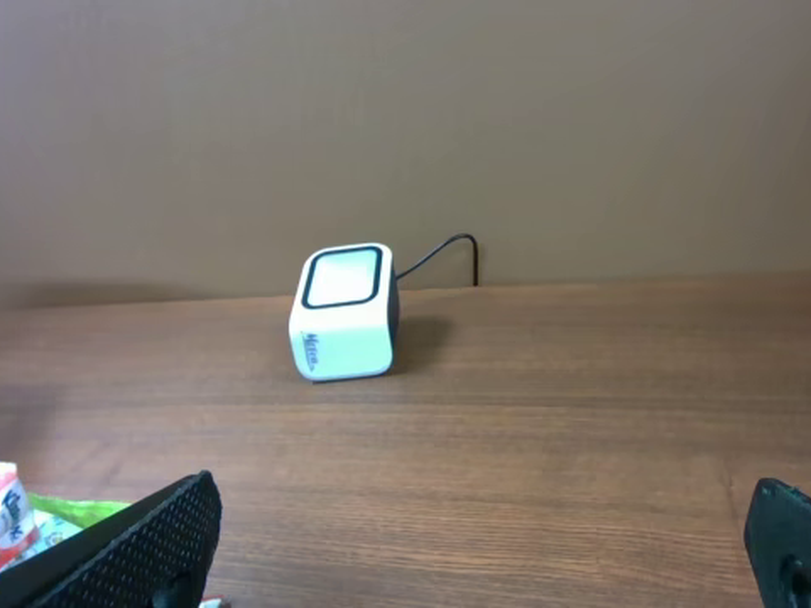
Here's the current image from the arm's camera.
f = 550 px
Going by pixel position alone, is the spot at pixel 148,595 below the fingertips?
yes
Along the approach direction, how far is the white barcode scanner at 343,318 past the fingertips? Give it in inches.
about 14.1 inches
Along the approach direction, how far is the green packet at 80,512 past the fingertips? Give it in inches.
about 7.0 inches
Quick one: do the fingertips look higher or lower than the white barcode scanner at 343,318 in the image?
lower
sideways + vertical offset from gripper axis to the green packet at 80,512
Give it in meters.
left by 0.250 meters and down by 0.186 meters
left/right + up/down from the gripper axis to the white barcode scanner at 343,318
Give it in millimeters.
left by 124 millimeters and down by 140 millimeters
